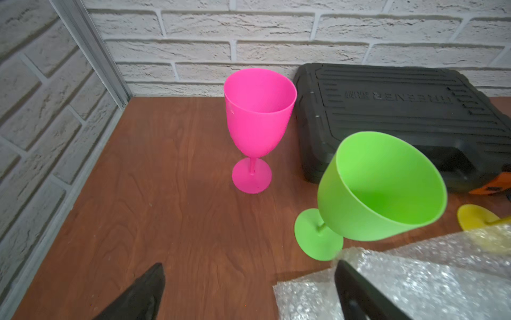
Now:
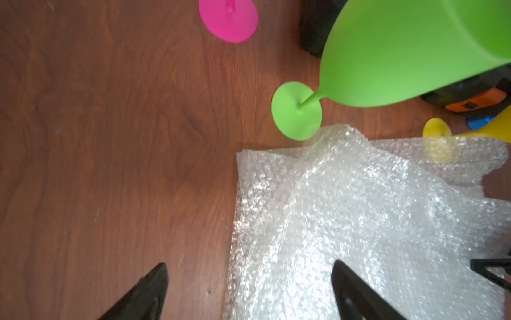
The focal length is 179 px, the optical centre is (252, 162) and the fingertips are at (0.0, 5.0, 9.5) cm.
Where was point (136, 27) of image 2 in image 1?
[195, 202]
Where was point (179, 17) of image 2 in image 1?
[220, 187]
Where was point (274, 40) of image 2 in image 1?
[286, 182]
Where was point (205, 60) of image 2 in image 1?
[239, 211]
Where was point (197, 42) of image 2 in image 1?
[232, 200]
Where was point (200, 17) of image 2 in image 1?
[234, 184]
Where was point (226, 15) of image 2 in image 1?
[250, 177]
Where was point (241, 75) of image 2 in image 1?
[266, 214]
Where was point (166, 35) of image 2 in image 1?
[213, 201]
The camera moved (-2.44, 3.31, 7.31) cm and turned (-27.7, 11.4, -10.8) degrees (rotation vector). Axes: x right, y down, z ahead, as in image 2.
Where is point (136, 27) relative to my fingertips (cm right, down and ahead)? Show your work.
In image 1: (195, 202)
Lens distortion: small, but non-square pixels can throw off triangulation
Depth by eye: about 19.2 cm
Right of the camera: about -12.4 cm
Down from the camera: about -13.6 cm
Offset = (right, down, depth) - fingertips = (-12.4, -13.6, 19.2) - (0.0, 5.0, 9.5) = (-12.4, -18.6, 9.7) cm
Between the fingers? no
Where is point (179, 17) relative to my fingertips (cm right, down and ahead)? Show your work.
In image 1: (220, 187)
Lens distortion: small, but non-square pixels can throw off triangulation
Depth by eye: about 20.5 cm
Right of the camera: about -8.4 cm
Down from the camera: about -15.6 cm
Offset = (right, down, depth) - fingertips = (-8.4, -15.6, 20.5) - (0.0, 5.0, 9.5) = (-8.4, -20.6, 11.0) cm
Between the fingers? no
